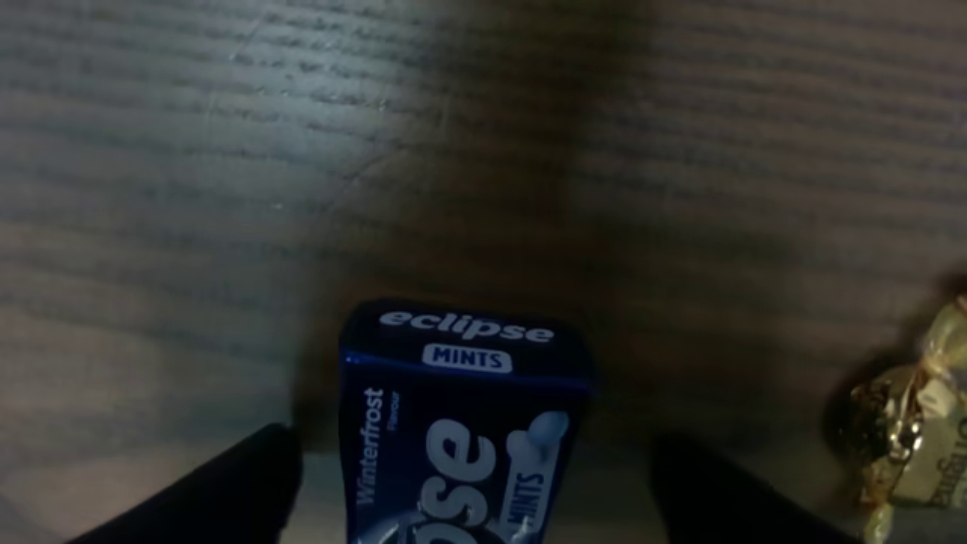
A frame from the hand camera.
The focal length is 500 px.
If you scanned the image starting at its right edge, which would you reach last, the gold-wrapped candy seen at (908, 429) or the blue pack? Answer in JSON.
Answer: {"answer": "the blue pack"}
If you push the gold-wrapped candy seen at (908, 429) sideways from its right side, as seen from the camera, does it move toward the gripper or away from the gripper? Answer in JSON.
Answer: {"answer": "toward the gripper"}
